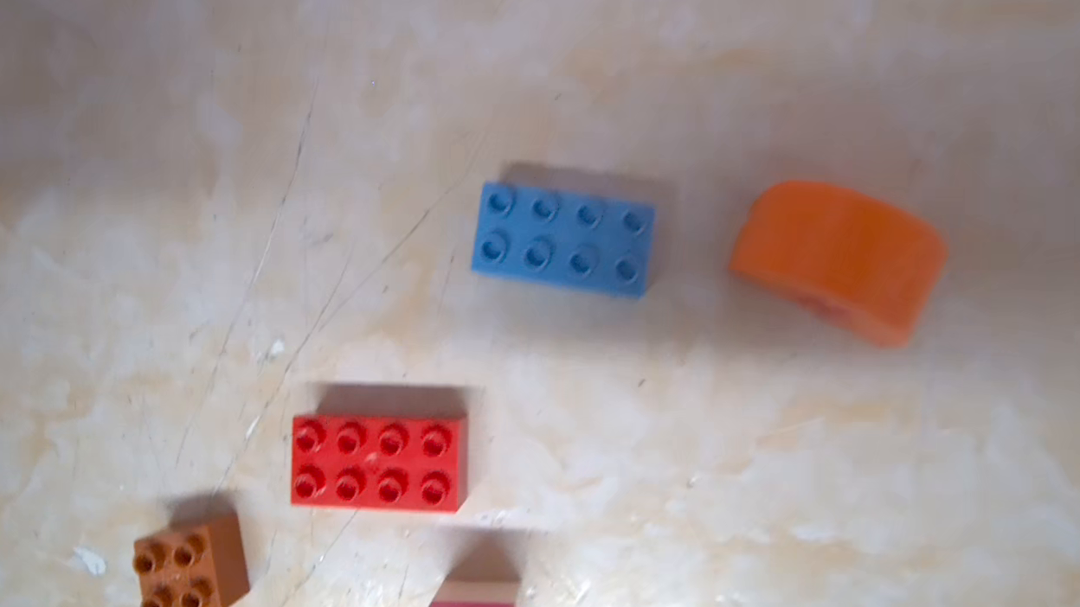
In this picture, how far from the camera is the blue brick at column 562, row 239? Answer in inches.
8.3
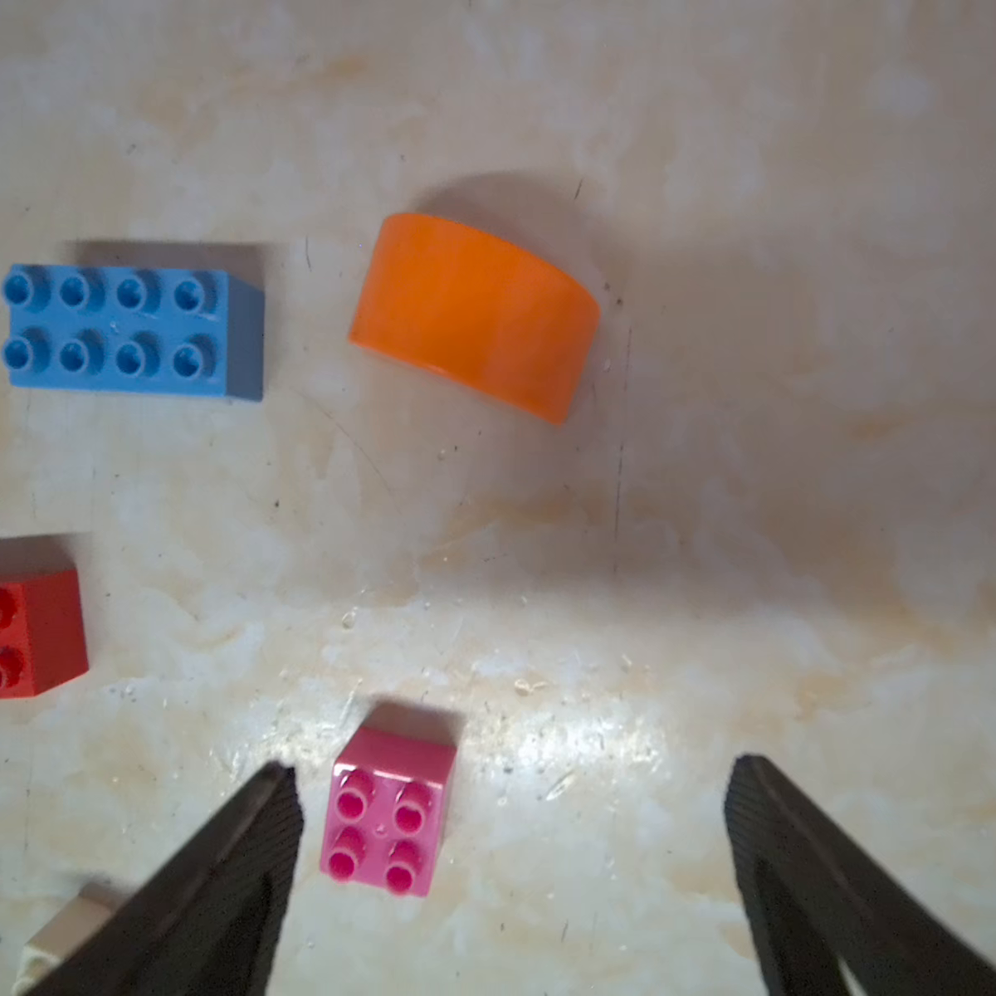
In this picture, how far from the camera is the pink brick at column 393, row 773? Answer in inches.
6.3
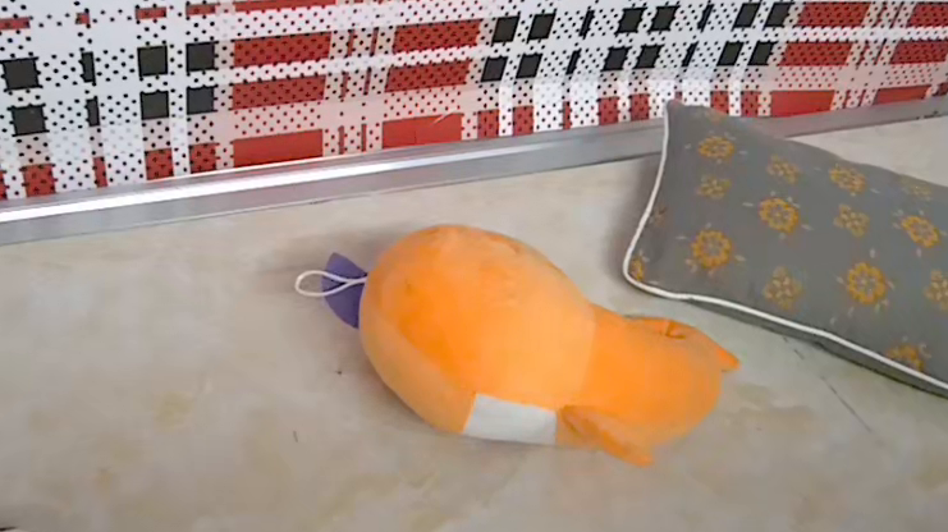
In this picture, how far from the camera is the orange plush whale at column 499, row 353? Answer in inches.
16.1
